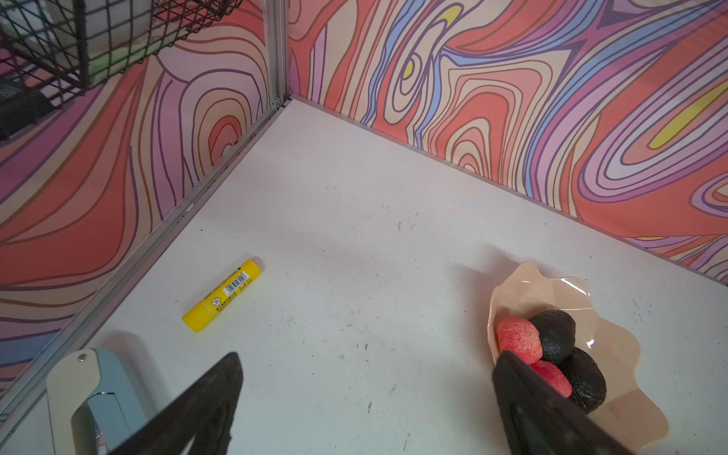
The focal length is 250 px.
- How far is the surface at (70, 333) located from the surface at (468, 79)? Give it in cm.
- 70.5 centimeters
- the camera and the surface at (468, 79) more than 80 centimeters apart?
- No
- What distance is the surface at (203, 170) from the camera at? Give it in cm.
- 46.9 centimeters
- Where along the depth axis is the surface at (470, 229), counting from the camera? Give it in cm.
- 50.4 centimeters
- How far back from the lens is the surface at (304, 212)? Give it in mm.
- 434 millimeters
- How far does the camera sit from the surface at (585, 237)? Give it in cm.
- 57.1 centimeters
